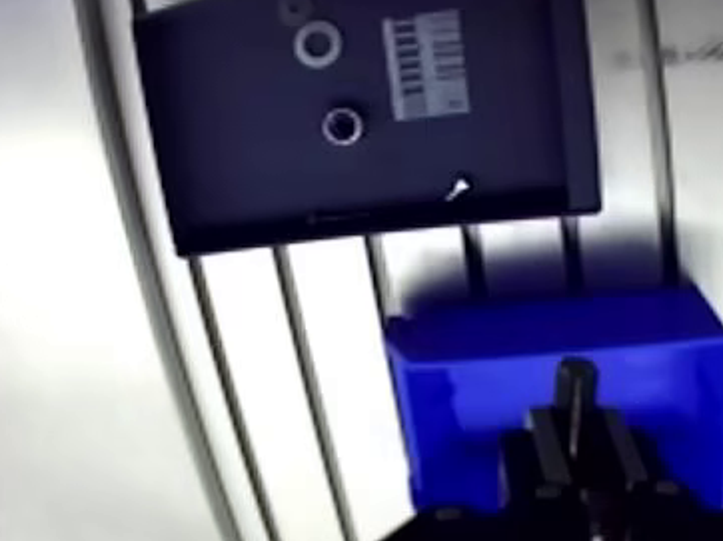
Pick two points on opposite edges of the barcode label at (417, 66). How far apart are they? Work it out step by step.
Actual size ~ 3.6 cm
Edge pixels: (388, 70), (464, 61)
Apparent size = sqrt((464 - 388)**2 + (70 - 61)**2) = 77 px
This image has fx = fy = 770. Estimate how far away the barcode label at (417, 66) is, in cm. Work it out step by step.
Depth = focal length * actual size / apparent size = 770 * 3.6 / 77 = 36.0 cm
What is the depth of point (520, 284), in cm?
39.2
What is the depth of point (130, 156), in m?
0.376
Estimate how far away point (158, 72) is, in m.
0.346
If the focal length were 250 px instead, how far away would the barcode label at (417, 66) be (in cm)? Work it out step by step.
Depth = focal length * actual size / apparent size = 250 * 3.6 / 77 = 11.7 cm
